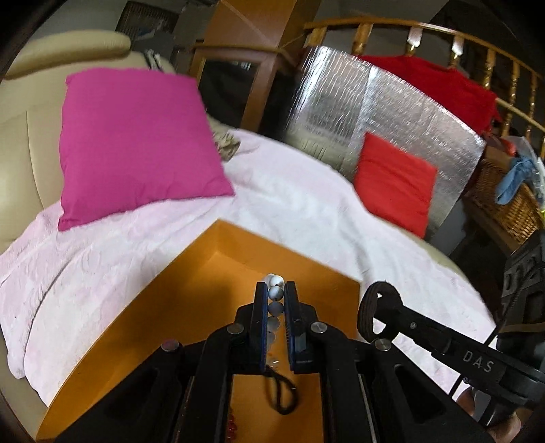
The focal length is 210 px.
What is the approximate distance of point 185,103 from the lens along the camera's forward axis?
38.6cm

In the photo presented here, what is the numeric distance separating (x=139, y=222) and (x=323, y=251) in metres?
0.342

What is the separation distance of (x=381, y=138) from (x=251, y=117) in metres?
0.593

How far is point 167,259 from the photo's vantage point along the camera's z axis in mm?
269

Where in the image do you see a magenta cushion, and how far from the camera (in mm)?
(136, 143), 292 mm

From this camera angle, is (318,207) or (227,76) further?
(227,76)

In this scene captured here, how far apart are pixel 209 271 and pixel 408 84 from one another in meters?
1.074

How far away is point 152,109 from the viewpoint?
1.034ft

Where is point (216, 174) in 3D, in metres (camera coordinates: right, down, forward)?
(-0.123, -0.131, 0.438)

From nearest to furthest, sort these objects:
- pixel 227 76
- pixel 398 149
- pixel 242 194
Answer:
pixel 242 194
pixel 227 76
pixel 398 149

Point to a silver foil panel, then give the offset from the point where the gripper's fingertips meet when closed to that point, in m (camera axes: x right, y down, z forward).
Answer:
(341, 112), offset (0.322, -0.605, 0.692)

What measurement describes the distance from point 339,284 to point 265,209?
260mm

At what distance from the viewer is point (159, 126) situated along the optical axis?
32.9 cm

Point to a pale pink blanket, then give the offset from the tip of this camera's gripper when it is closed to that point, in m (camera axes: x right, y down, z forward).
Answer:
[289,204], offset (0.045, -0.111, 0.404)

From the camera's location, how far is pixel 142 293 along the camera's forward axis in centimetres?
15.8

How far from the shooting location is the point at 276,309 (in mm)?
117

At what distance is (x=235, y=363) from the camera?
0.220 ft

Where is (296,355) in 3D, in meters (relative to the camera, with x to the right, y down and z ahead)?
(0.009, 0.046, 0.069)

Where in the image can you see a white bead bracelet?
(275,292)

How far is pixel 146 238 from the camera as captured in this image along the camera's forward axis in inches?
11.37

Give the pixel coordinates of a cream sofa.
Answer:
[20,163]

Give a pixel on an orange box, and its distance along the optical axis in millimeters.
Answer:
(191,306), 219 millimeters

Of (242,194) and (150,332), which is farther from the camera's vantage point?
(242,194)
